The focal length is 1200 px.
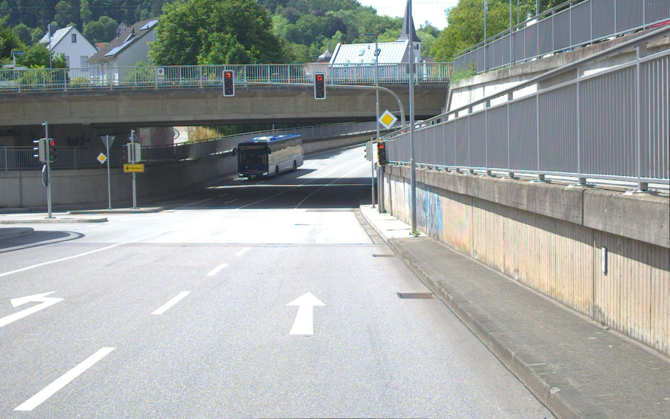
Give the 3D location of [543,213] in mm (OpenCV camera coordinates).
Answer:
(2507, 92, 14197)

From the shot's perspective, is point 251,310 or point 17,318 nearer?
point 17,318

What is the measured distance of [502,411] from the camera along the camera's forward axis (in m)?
7.99

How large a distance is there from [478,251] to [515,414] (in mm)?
14309

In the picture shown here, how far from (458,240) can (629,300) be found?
15.6 metres

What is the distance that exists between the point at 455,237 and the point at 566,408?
19145 millimetres

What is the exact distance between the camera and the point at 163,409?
26.5ft

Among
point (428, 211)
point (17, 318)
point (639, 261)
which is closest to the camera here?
point (639, 261)

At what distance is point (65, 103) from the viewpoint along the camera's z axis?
66.0 m

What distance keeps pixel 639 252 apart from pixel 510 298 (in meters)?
4.25

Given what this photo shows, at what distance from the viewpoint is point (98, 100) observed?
2607 inches

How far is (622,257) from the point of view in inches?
423

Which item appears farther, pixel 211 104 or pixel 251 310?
pixel 211 104

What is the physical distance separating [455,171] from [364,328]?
1385 centimetres

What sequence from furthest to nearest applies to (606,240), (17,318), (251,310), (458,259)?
(458,259), (251,310), (17,318), (606,240)

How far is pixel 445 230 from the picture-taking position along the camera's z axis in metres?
29.4

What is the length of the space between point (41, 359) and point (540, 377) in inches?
169

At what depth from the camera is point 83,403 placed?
8162 mm

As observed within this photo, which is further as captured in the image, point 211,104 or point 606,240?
point 211,104

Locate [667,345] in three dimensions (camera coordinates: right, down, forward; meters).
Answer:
(2.60, 1.08, 9.30)

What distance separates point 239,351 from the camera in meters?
10.8

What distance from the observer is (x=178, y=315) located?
13.8 meters

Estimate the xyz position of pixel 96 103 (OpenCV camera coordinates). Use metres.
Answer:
(-13.09, -5.58, 66.25)
